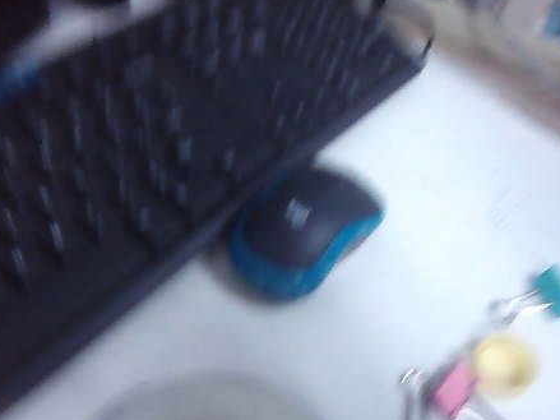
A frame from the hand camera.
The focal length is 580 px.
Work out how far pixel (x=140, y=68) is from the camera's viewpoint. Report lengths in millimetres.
Roughly 345 millimetres.
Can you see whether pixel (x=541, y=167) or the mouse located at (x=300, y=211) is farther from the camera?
Looks like pixel (x=541, y=167).
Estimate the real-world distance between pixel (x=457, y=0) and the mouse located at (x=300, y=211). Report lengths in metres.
Close to 0.353 metres.
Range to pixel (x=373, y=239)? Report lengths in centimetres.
32.7 centimetres, roughly.
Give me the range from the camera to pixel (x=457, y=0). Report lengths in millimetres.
Looks like 537 millimetres.
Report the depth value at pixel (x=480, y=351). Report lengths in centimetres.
27.9 centimetres from the camera.
